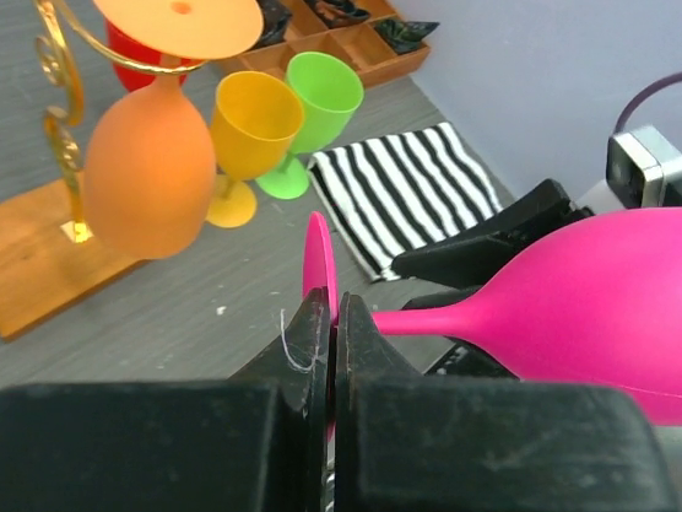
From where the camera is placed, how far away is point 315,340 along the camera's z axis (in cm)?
10.2

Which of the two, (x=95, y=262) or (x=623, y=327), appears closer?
(x=623, y=327)

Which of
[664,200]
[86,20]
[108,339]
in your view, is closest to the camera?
[664,200]

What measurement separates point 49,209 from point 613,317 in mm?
494

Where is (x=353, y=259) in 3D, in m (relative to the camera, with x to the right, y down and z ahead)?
(0.016, 0.004, 0.604)

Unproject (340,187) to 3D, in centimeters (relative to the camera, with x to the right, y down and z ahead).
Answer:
(-0.1, -9.0, 62.9)

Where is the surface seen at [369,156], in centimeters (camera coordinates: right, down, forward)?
(4.1, -14.2, 68.4)

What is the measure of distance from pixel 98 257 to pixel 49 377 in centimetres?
11.7

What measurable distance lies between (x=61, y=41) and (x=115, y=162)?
7.9 cm

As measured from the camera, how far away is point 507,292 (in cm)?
16.0

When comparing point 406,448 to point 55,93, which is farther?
point 55,93

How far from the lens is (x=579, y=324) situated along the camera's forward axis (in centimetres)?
14.8

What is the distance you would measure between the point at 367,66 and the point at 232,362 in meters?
0.531

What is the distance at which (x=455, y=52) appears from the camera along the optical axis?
806mm

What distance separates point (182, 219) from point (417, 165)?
48.4 centimetres

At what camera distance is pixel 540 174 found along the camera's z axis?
0.805 m

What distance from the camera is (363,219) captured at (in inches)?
24.68

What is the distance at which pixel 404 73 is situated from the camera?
0.816 meters

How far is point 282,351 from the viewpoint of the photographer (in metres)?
0.096

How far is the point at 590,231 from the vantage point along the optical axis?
15.9 cm

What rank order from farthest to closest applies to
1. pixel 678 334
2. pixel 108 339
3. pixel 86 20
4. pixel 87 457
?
1. pixel 86 20
2. pixel 108 339
3. pixel 678 334
4. pixel 87 457

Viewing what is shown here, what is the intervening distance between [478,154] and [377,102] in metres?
0.224
